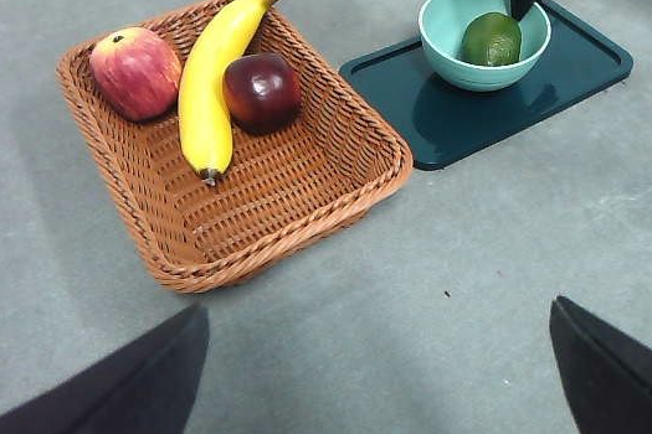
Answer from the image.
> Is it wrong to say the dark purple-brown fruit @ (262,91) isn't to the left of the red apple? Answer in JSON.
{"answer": "no"}
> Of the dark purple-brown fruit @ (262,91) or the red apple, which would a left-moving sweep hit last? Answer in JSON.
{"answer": "the red apple"}
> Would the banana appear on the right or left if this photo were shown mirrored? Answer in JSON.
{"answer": "right"}
